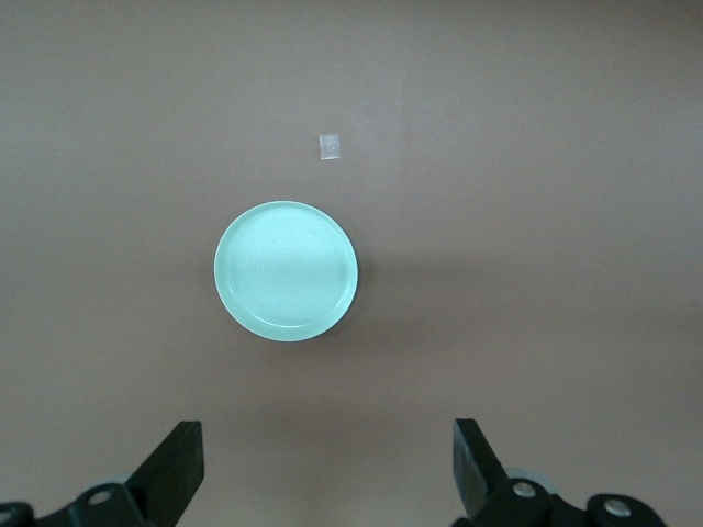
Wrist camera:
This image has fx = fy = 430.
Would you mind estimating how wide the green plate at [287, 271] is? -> Close to 18.5 centimeters.
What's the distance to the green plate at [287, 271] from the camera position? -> Somewhere near 56.2 centimeters.
